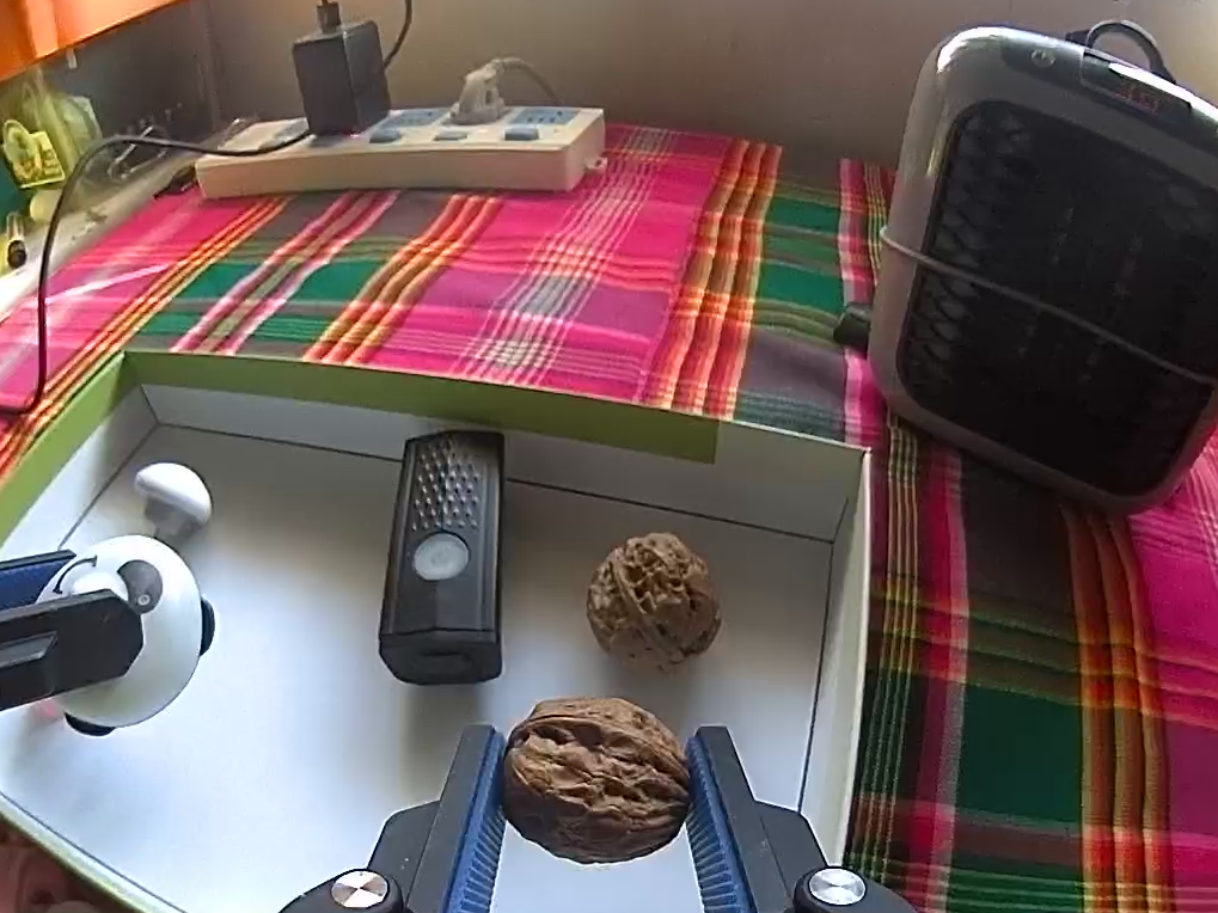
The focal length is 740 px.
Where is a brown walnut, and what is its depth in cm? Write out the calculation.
Pixel: (595, 773)
Edge pixels: (503, 780), (686, 780)
Apparent size = 686 - 503 = 183 px
Real size: about 2.8 cm
Distance = focal length * real size / apparent size = 740 * 2.8 / 183 = 11.3 cm
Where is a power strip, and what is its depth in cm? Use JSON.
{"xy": [416, 147], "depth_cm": 33.9}
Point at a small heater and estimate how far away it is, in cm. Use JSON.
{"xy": [1087, 233], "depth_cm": 14.1}
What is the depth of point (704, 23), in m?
0.377
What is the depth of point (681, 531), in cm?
19.4
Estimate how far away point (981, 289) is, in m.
0.169
